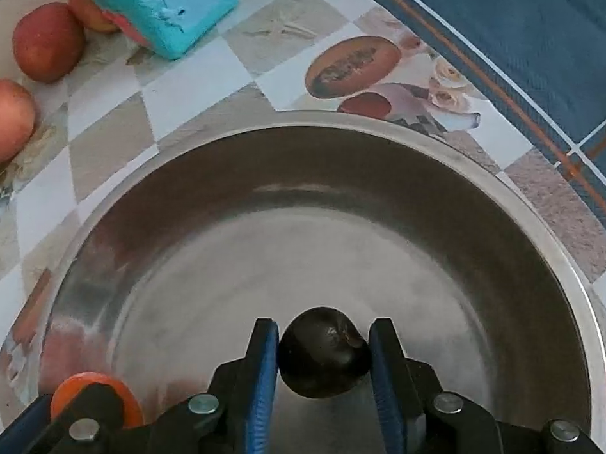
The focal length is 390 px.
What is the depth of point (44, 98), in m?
0.28
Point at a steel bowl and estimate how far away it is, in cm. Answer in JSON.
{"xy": [293, 213], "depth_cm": 16.5}
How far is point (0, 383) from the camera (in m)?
0.18
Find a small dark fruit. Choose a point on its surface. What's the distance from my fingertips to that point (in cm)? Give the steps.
Where the fingertips would meet: at (321, 338), depth ≈ 12.9 cm
Small dark fruit: at (321, 351), depth ≈ 10.9 cm
Forward = object depth − fingertip depth = 10.9 − 12.9 = -2.0 cm
Right of the fingertips ≈ 0.0 cm
Down from the fingertips ≈ -0.2 cm
Distance = √(forward² + right² + down²) = √((-2.0)² + 0.0² + (-0.2)²) = 2.0 cm
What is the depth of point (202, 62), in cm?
22.3
